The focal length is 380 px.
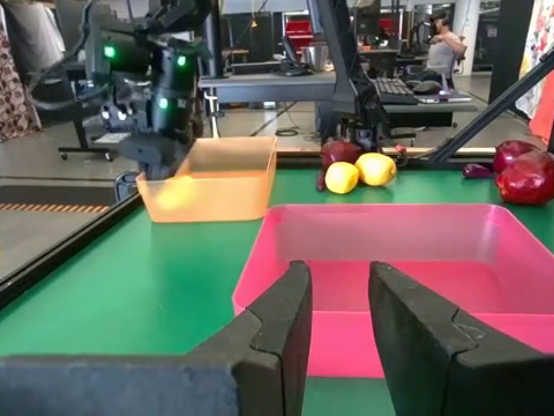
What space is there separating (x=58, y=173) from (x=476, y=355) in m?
4.730

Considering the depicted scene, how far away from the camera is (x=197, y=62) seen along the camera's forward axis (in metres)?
0.522

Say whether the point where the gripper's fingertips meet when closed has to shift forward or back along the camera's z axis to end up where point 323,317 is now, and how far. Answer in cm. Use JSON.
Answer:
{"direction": "forward", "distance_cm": 14.4}

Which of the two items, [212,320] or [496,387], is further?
[212,320]

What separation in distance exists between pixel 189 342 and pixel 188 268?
12.3cm

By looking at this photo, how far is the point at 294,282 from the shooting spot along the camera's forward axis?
0.089 m

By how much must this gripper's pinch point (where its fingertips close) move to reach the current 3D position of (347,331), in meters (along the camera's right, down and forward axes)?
(0.031, 0.066, 0.149)

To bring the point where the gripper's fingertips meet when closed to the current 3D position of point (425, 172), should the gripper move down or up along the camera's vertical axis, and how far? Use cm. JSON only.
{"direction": "up", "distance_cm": 8.9}

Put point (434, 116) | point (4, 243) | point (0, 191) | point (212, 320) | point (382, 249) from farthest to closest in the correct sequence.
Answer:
point (0, 191) > point (4, 243) > point (434, 116) > point (382, 249) > point (212, 320)

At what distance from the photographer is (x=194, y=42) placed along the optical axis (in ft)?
1.663

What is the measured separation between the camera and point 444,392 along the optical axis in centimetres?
5.8

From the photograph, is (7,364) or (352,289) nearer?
(7,364)

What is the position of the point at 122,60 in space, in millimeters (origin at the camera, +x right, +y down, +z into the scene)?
(-184, -177, 465)

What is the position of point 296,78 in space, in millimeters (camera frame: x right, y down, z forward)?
(62, -402, 1161)

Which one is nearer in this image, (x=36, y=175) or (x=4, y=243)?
(x=4, y=243)

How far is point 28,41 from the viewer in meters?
4.634

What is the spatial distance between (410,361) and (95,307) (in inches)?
15.27

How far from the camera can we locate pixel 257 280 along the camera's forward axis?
33.4 centimetres

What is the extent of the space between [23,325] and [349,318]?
12.58 inches

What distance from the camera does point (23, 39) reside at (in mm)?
4631

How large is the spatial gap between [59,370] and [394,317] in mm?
65

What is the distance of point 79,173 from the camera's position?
411.8cm

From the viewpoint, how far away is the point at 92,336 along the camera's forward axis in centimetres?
35.1

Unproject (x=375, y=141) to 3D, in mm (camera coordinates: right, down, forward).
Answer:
(193, -129, 714)

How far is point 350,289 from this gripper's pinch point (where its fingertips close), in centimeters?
28.3

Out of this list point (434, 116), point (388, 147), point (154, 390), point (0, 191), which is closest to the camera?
point (154, 390)

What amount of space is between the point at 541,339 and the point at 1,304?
0.490 metres
